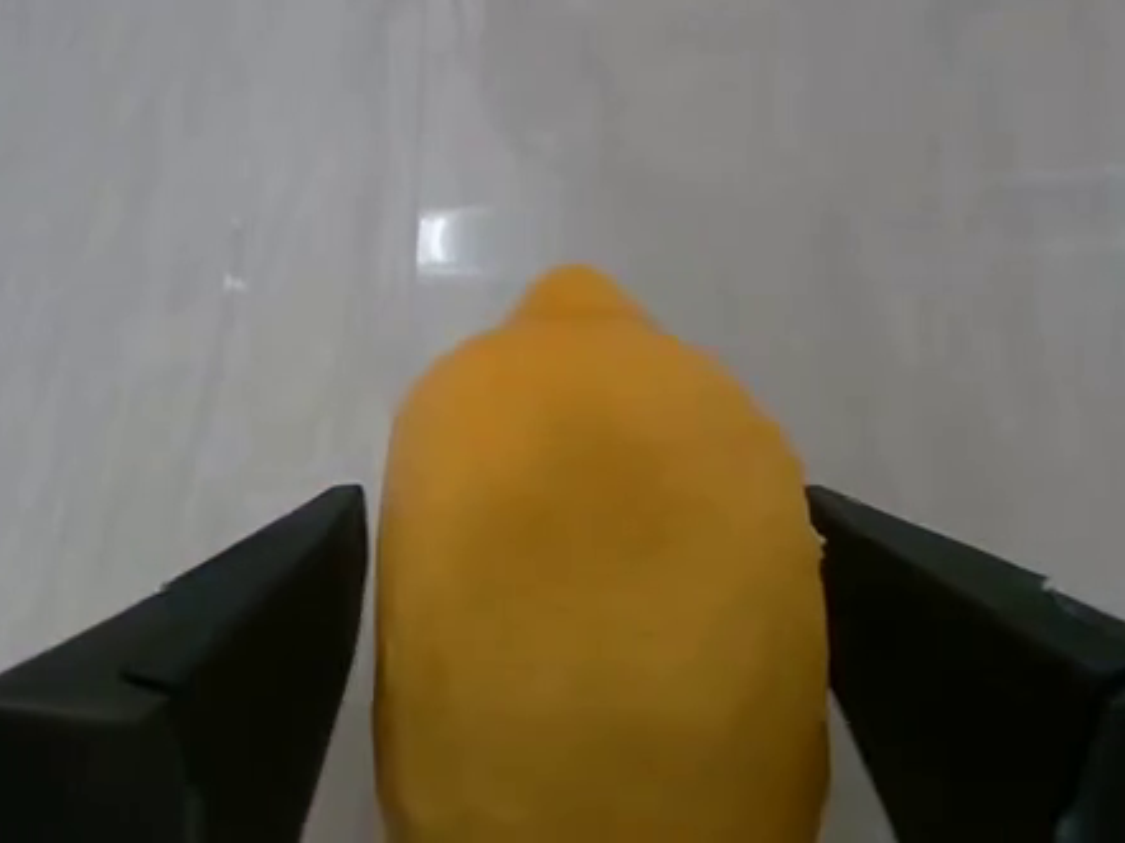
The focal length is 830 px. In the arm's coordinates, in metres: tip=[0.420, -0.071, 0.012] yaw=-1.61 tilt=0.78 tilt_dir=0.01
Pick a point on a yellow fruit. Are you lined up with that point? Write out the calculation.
Yellow fruit: at (598, 600)
Spot straight below the gripper: (578, 537)
Offset right in the image ~ 0.001 m
Offset up in the image ~ -0.015 m
Image right, in the arm's axes = (cos(yaw), sin(yaw)) = (cos(-1.61), sin(-1.61)) = (-0.039, -0.999)
Image up, in the arm's axes = (-sin(yaw), cos(yaw)) = (0.999, -0.039)
Move = offset right * image right + offset up * image up = 0.001 * (-0.039, -0.999) + (-0.015) * (0.999, -0.039) = (-0.015, 0.000) m
Target = tip + move = (0.420, -0.071) + (-0.015, 0.000) = (0.405, -0.071) m
Length of the move = sqrt((-0.015)**2 + 0.000**2) = 0.015 m
Lined up (within 0.02 m)? 0.015 < 0.02, so yes
